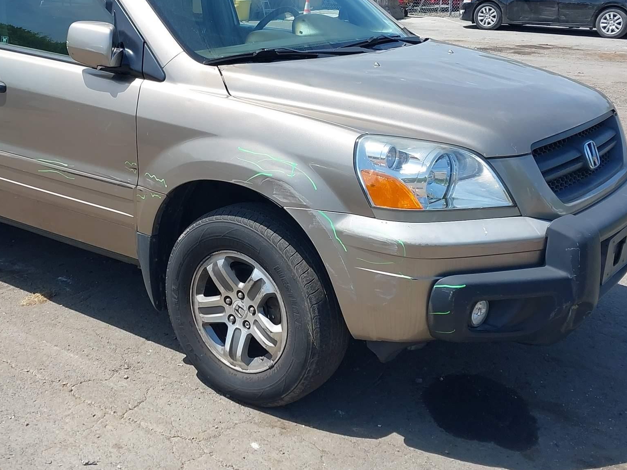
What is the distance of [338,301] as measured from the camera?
3.34 meters

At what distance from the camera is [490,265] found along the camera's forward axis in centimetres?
318

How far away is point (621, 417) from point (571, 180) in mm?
1021

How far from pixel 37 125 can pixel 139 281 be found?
4.37 ft

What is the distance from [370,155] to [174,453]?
4.46 ft

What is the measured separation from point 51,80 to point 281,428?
74.4 inches

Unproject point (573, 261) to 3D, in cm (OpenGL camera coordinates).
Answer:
(92, -9, -321)

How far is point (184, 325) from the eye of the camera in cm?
377

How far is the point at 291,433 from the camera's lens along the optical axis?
354 cm

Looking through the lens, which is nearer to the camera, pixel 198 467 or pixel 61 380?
pixel 198 467

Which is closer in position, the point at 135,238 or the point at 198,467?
the point at 198,467

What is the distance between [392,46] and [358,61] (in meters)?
0.54

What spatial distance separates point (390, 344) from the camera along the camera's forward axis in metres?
3.33

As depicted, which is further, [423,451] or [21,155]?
[21,155]

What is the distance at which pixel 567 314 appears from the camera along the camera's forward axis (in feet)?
10.7

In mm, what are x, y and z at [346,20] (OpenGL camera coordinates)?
(173, 1123, -4519)

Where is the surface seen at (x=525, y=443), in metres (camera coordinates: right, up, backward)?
(0.83, -0.82, -3.55)

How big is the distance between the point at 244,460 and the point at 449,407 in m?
0.96

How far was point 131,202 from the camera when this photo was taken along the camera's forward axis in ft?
12.4

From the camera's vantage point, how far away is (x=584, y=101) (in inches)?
154

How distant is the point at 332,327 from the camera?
338 centimetres
